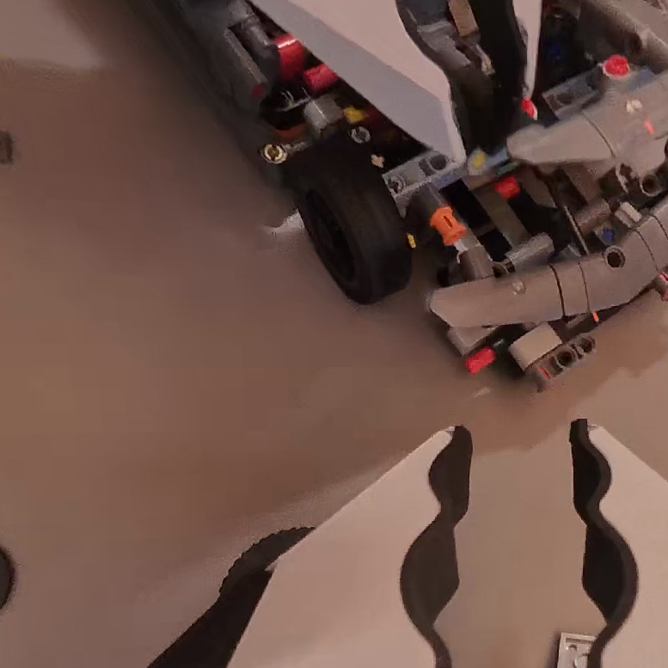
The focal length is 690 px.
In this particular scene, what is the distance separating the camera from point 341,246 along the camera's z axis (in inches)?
8.42

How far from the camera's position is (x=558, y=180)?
0.19m

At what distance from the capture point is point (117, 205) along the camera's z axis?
24.0cm

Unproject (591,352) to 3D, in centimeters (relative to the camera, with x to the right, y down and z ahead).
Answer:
(7.8, 0.5, 20.6)

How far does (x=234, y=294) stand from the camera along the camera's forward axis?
0.753 feet

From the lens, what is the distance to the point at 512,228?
194mm

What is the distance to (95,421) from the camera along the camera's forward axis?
0.21 m

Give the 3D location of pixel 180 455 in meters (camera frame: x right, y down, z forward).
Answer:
(-0.041, 0.036, 0.210)

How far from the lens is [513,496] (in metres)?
0.20

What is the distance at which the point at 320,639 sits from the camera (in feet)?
0.26

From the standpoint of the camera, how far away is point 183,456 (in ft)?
0.69
